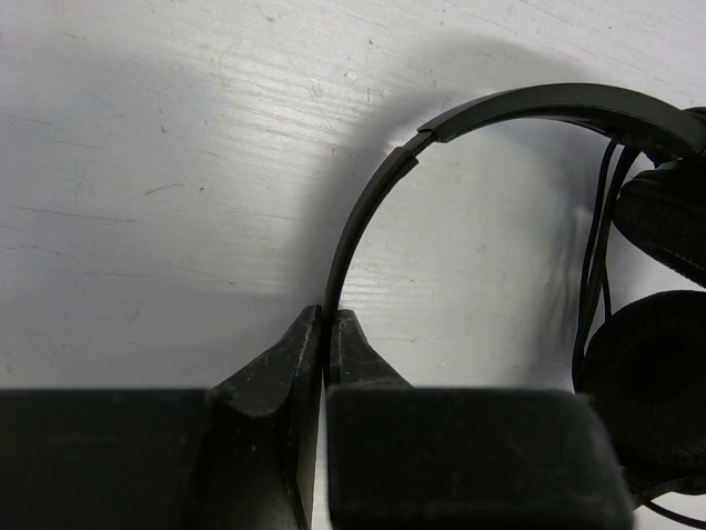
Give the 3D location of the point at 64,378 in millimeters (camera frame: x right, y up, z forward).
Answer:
(-86, -34, 127)

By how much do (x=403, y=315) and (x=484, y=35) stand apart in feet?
0.330

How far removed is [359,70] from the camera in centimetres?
13.4

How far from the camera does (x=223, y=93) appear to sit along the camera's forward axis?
122mm

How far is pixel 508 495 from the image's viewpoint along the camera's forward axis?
0.098ft

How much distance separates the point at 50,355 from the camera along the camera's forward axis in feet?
0.406

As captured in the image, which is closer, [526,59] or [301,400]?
[301,400]

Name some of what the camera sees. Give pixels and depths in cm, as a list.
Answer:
- headband (365, 211): 12.6 cm

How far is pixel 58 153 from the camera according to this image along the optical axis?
11.1 centimetres

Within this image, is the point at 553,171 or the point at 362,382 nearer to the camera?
the point at 362,382

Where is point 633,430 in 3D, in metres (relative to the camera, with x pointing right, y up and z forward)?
(0.102, -0.060, 0.157)

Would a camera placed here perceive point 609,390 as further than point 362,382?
Yes

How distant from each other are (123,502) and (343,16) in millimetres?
134

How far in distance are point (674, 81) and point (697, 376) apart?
120 mm

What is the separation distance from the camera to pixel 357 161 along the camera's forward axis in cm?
14.2

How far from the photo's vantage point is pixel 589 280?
186 mm

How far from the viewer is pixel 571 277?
0.630 ft

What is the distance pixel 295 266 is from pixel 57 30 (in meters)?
0.088
